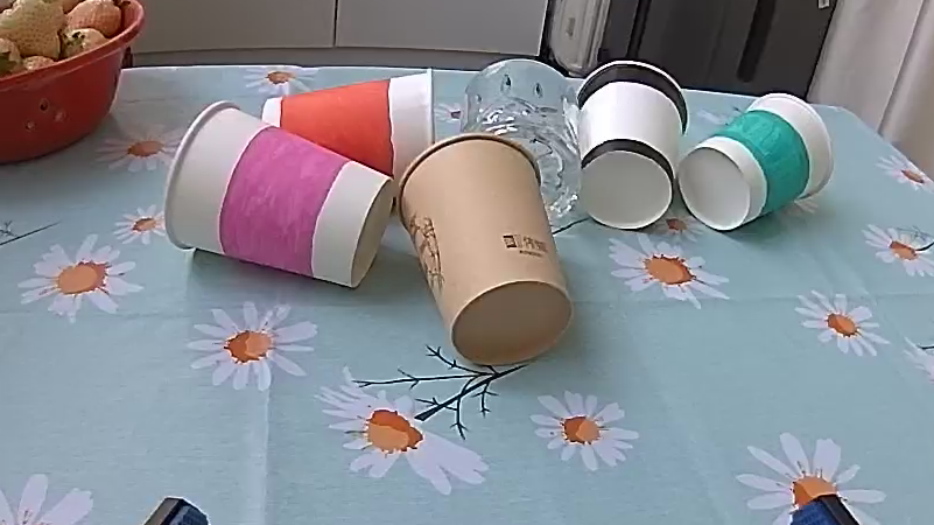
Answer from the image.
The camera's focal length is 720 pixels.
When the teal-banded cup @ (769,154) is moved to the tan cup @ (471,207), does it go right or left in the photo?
left

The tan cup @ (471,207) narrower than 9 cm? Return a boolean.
True

